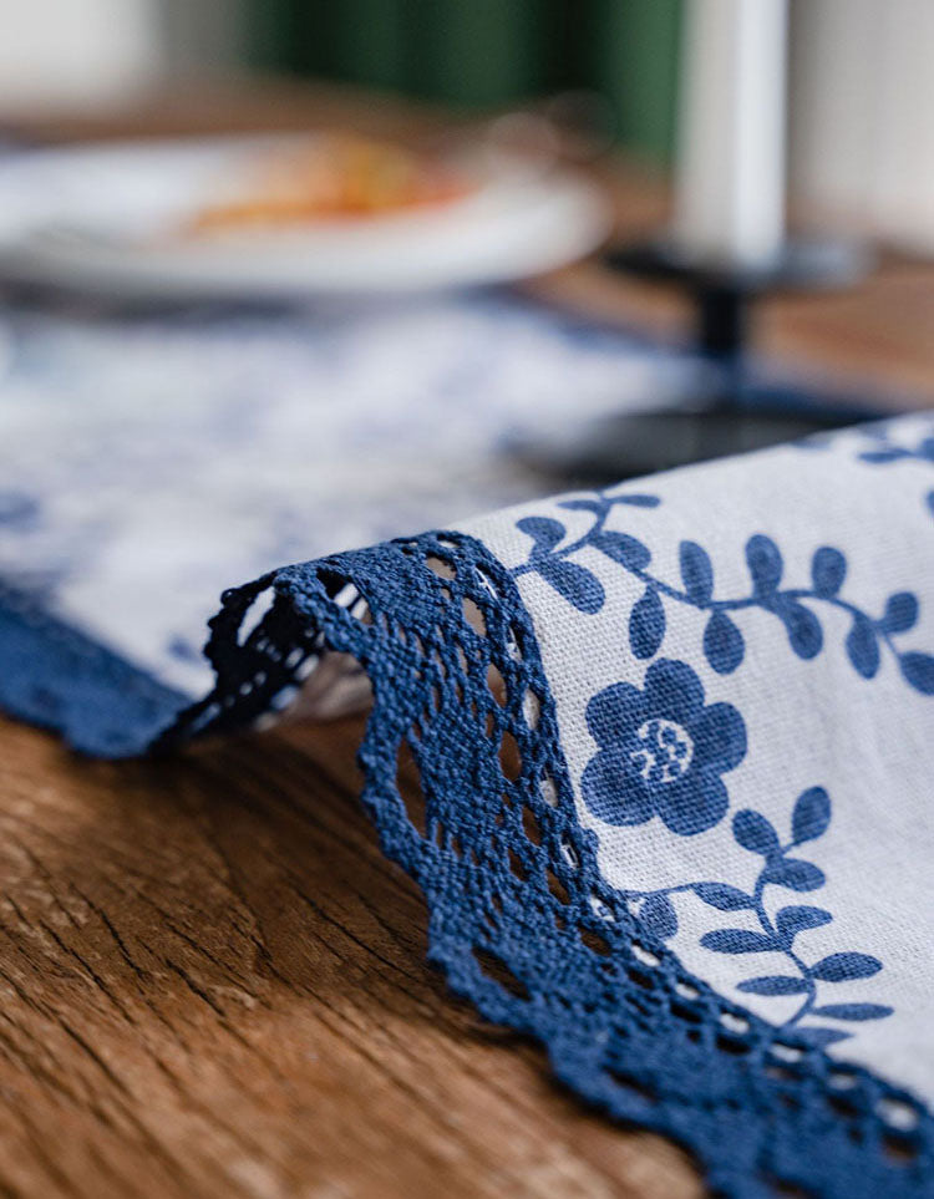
Which is the more distant of the surface at [189, 792] and the food on plate at [330, 187]? food on plate at [330, 187]
How far is the food on plate at [330, 187] from the surface at [898, 567] (millimeters)? Leave out the unit. 498
For this image, is the camera closer to the surface at [887, 945] or not, when compared with the surface at [490, 244]? yes
How far off is the surface at [898, 567] from whoever took this picture (millimeters)? Leave out the unit. 500
If I drew a straight line from the surface at [490, 244] to the surface at [887, 945], how long would it be (millimeters)? Leave out the unit. 467
